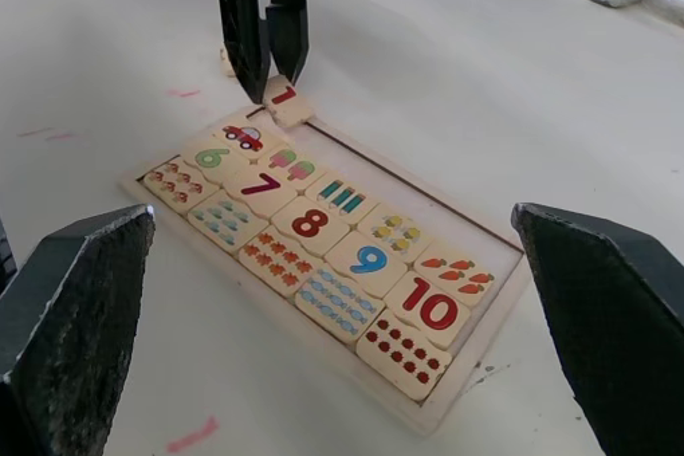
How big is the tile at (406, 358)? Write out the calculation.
True span ~ 3.5 cm
Endpoints: (368, 329), (436, 381)
Span in pixels = sqrt((436 - 368)**2 + (381 - 329)**2) = 86 px
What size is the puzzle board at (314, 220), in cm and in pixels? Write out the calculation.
True span ~ 19.8 cm
Endpoints: (197, 134), (485, 347)
Span in pixels = sqrt((485 - 197)**2 + (347 - 134)**2) = 358 px
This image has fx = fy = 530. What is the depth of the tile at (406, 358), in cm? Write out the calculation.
Distance from the camera = focal length * true span / span in pixels = 530 * 3.5 / 86 = 21.6 cm
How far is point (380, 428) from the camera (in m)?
0.205
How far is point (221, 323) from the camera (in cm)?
23.3
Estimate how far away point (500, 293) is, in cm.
25.4
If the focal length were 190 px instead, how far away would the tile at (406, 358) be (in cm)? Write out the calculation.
Distance from the camera = focal length * true span / span in pixels = 190 * 3.5 / 86 = 7.7 cm
